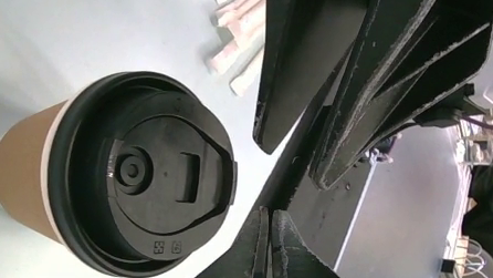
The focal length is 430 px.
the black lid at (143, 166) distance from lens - 0.168 m
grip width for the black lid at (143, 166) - 0.079 m
